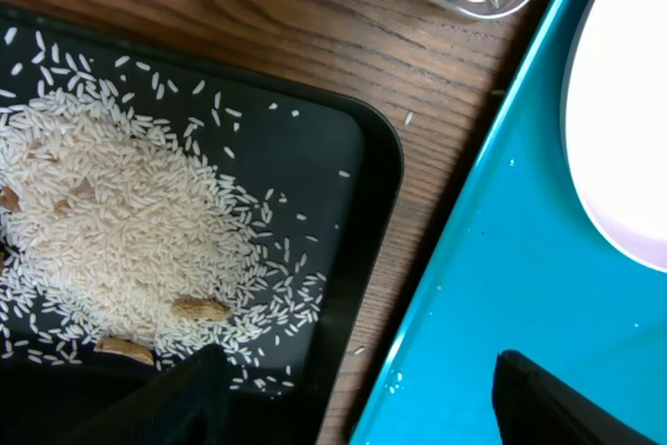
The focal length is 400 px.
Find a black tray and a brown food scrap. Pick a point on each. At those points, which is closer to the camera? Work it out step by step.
Black tray: at (294, 150), depth ≈ 17.8 cm
Brown food scrap: at (110, 345), depth ≈ 20.5 cm
Comparison: 17.8 < 20.5
Answer: black tray
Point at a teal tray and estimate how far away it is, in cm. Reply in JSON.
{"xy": [640, 333], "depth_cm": 23.9}
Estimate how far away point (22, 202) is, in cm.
17.2
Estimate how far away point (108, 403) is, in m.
0.212
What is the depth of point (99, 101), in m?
0.162
